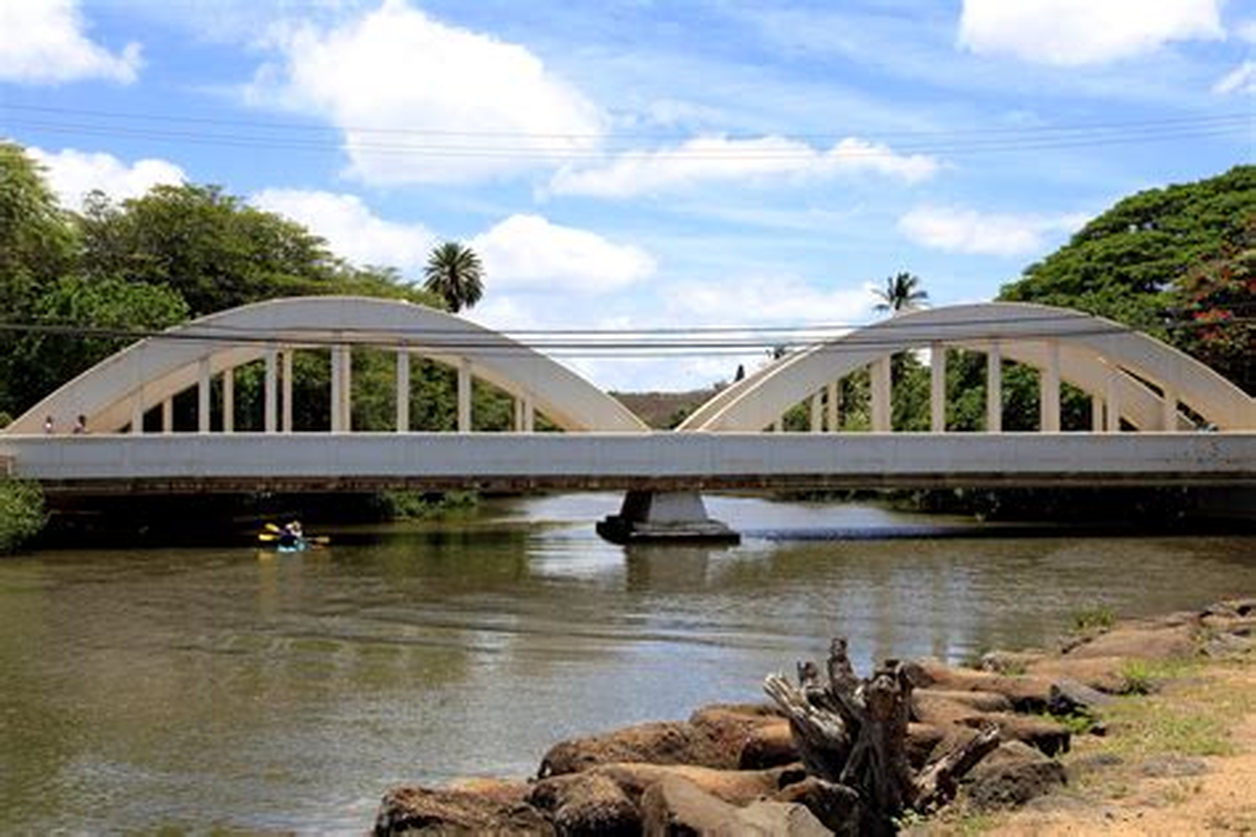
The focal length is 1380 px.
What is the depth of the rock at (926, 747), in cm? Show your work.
Opposite edges: (918, 722), (918, 768)
True size ≈ 30.6 cm
Size in the image = 768 - 722 = 46 px
Distance = focal length · true size / size in the image = 1380 · 30.6 / 46 = 918.0 cm
